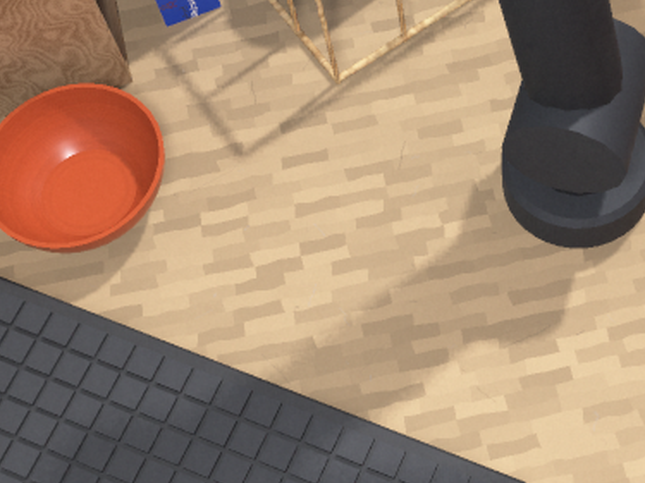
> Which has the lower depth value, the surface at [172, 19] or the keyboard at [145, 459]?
That's the keyboard at [145, 459].
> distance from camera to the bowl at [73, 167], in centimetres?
About 90.9 cm from the camera.
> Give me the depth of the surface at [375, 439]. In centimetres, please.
Depth: 79.2 cm.
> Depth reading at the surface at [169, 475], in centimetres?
Somewhere near 79.7 cm.
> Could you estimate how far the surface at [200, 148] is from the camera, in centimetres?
I'd say 90.7 cm.
